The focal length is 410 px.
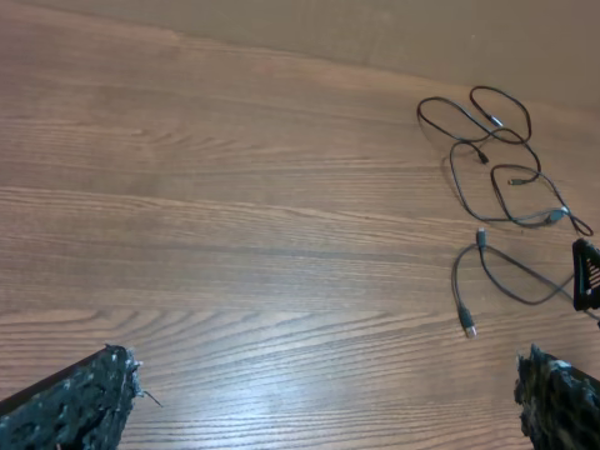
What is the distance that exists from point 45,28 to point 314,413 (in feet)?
2.389

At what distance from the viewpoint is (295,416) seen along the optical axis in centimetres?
46.4

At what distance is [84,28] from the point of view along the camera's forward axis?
0.716m

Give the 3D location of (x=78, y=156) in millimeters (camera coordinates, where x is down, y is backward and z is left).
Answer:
(-94, -582, 303)

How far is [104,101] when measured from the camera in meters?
0.643

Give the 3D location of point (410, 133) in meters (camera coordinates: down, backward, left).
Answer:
(-0.176, -0.763, -0.212)

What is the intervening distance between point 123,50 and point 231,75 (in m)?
0.182

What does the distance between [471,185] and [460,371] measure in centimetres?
34.8

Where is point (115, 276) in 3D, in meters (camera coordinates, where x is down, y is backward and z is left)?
(0.063, -0.506, 0.220)

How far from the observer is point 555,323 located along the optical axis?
0.607 meters

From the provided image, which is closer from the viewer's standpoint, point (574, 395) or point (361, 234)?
point (574, 395)

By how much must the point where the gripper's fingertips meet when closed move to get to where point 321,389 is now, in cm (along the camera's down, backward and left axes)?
(16.3, -39.1, -2.0)

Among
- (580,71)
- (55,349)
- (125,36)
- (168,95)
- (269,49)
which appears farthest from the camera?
(580,71)

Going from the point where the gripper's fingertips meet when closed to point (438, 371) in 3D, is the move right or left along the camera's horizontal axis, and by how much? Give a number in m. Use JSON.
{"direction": "right", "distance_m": 0.177}

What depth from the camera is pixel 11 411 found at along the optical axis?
0.067m

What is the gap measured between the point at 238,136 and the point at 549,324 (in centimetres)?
57.5

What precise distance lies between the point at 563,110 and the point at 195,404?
1014 mm

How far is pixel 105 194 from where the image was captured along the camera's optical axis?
560mm

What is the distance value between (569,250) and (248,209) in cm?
57.5

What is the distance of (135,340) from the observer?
0.474m

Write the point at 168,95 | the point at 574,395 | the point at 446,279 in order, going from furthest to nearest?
the point at 168,95, the point at 446,279, the point at 574,395

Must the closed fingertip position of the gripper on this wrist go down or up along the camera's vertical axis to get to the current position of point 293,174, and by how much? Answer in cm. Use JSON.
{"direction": "up", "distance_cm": 11.4}

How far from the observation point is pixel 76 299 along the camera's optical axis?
48.4 cm

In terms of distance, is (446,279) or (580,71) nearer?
(446,279)

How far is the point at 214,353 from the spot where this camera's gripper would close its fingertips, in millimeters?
419

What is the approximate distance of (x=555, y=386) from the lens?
0.258ft

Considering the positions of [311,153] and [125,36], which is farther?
[125,36]
